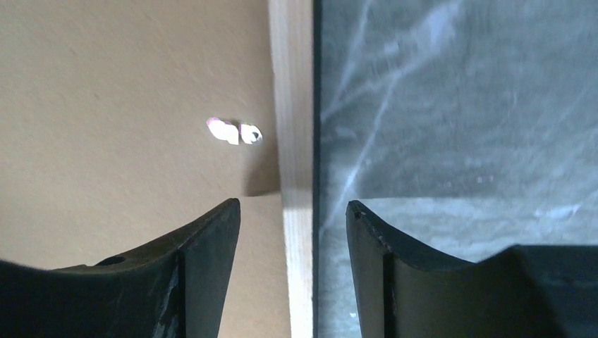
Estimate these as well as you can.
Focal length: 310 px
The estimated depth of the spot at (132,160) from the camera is 176 millimeters.
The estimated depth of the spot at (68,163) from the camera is 188 millimeters.
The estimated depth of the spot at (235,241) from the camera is 141 millimeters.
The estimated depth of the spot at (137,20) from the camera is 133 millimeters.
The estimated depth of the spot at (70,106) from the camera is 165 millimeters.
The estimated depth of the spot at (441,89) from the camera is 123 millimeters.
